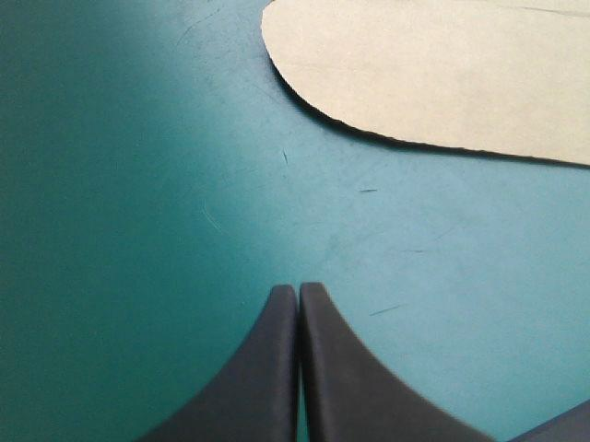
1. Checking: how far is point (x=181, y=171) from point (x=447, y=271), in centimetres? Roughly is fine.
15
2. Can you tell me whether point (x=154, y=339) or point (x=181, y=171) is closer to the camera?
point (x=154, y=339)
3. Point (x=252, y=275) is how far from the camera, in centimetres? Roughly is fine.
23
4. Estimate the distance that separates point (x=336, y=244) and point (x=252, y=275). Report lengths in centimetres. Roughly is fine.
5
